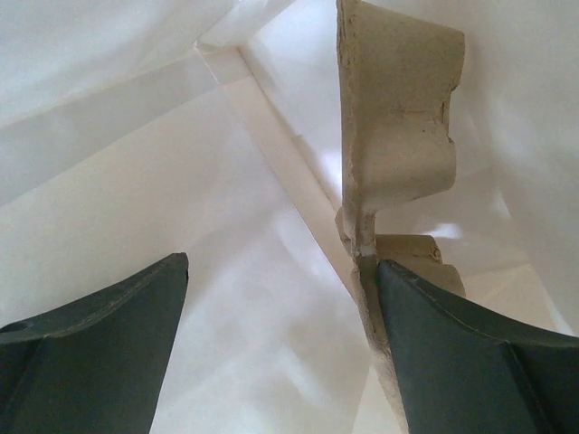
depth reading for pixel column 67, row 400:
7.1 centimetres
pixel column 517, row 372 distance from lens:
6.1 centimetres
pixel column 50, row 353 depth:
6.4 centimetres
